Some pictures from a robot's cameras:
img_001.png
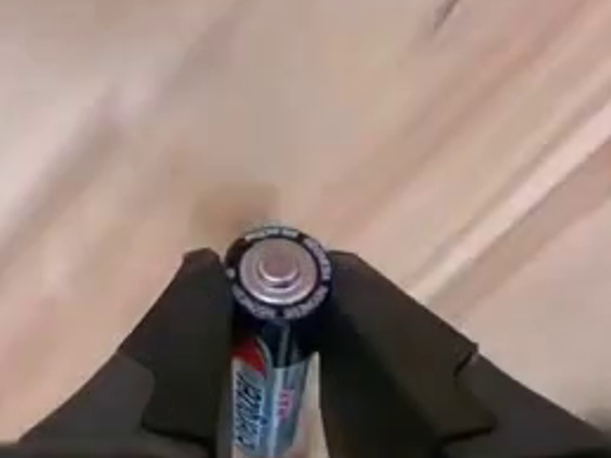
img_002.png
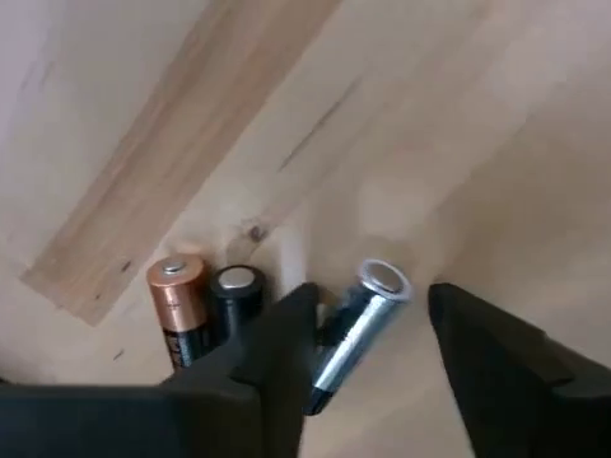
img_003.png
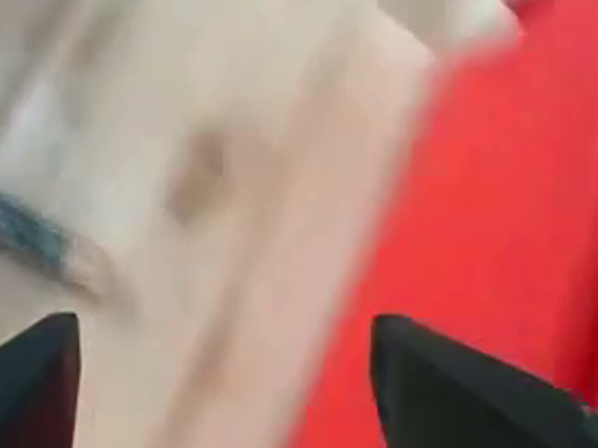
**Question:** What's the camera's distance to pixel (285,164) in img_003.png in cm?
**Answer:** 26.1 centimeters

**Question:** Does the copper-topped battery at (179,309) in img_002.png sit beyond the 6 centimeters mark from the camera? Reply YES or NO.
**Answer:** YES

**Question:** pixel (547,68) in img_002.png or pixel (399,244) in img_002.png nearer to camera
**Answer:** pixel (547,68) in img_002.png

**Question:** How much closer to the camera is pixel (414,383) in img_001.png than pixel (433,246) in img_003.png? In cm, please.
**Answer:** 16.9 centimeters

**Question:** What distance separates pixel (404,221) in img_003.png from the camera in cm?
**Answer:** 26.4 centimeters

